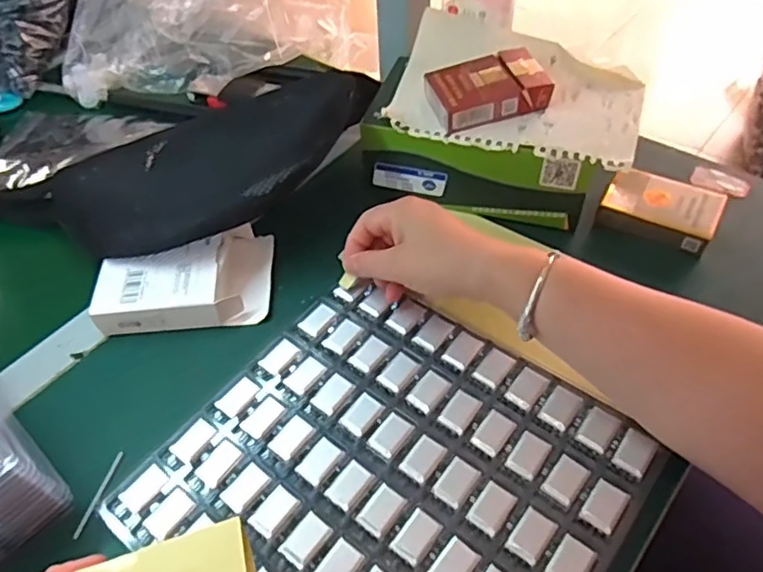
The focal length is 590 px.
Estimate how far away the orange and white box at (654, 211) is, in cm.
49.9
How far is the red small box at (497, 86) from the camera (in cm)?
48.9
